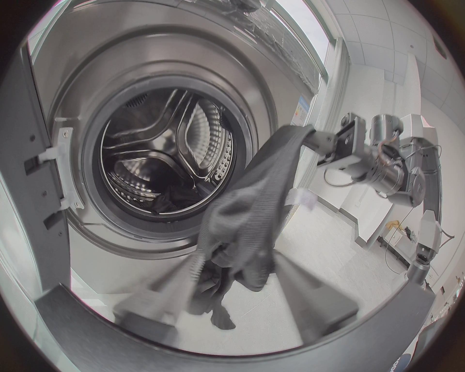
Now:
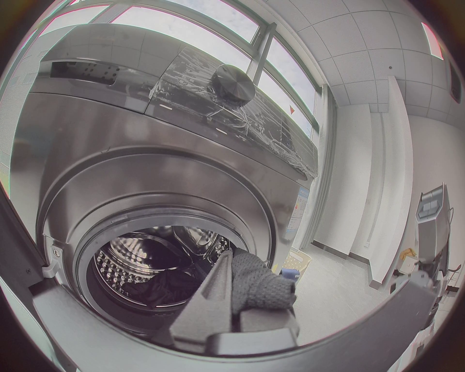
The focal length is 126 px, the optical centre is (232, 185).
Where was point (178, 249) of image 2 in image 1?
[181, 170]
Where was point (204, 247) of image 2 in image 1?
[206, 169]
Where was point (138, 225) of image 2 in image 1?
[158, 83]
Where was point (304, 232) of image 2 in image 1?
[300, 179]
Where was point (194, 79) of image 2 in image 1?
out of view
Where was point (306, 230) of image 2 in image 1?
[302, 178]
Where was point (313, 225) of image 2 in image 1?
[310, 174]
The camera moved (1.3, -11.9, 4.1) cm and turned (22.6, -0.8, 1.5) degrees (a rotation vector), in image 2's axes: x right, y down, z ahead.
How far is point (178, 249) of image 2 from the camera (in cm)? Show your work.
Same point in image 1: (181, 170)
Lens distortion: too large to triangulate
Estimated depth ~ 44.9 cm
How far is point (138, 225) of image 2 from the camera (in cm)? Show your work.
Same point in image 1: (158, 83)
Lens distortion: too large to triangulate
Estimated depth ~ 12.0 cm
